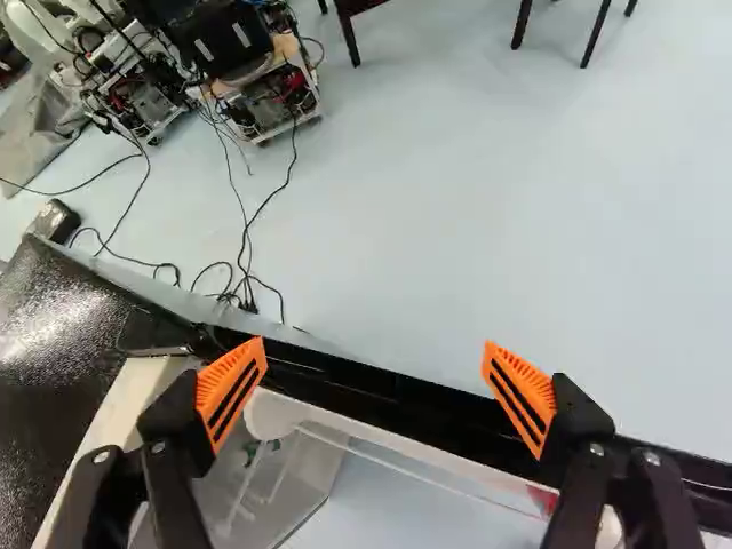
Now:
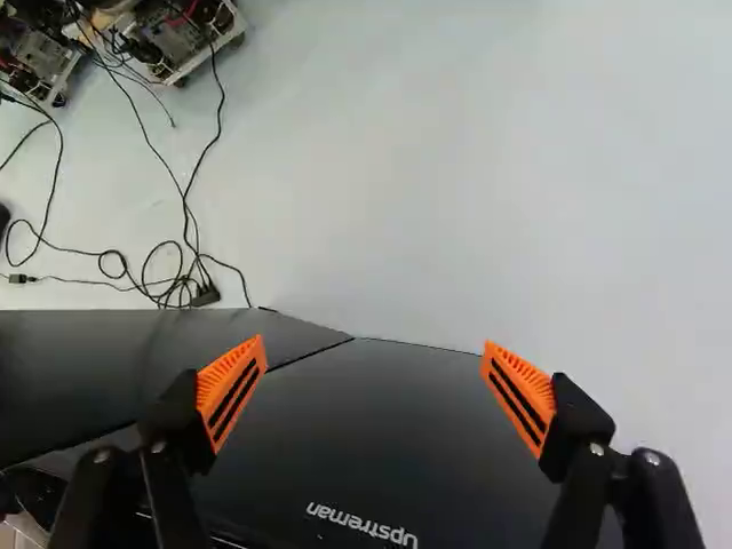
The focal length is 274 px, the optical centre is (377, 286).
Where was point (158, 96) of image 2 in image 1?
[243, 150]
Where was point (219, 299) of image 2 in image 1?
[256, 314]
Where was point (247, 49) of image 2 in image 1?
[322, 127]
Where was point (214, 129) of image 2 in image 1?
[283, 180]
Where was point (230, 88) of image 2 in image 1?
[302, 152]
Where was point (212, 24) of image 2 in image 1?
[299, 105]
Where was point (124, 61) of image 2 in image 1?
[224, 120]
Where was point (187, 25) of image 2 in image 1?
[280, 103]
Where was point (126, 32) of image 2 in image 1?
[230, 100]
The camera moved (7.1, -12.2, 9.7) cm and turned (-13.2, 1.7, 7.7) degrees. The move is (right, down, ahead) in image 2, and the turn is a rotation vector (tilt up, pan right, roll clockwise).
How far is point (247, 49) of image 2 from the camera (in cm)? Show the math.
In image 1: (322, 127)
Lens distortion: small
Without the rotation = (322, 127) rotated by (13.2, -1.7, -7.7) degrees = (273, 38)
Shift in x = 273 − 247 = 26 px
Pixels from centre = 273 − 377 = -104 px
Depth = (focal length × move right − pixels from centre × move ahead) / shift = (274 × 7.1 − (-104) × 9.7) / 26 = (1945.4 − (-1008.8)) / 26 = 2954.2 / 26 = 113.6 cm
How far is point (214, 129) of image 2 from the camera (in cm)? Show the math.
In image 1: (283, 180)
Lens distortion: small
Without the rotation = (283, 180) rotated by (13.2, -1.7, -7.7) degrees = (242, 114)
Shift in x = 242 − 214 = 28 px
Pixels from centre = 242 − 377 = -135 px
Depth = (focal length × move right − pixels from centre × move ahead) / shift = (274 × 7.1 − (-135) × 9.7) / 28 = (1945.4 − (-1309.5)) / 28 = 3254.9 / 28 = 116.2 cm
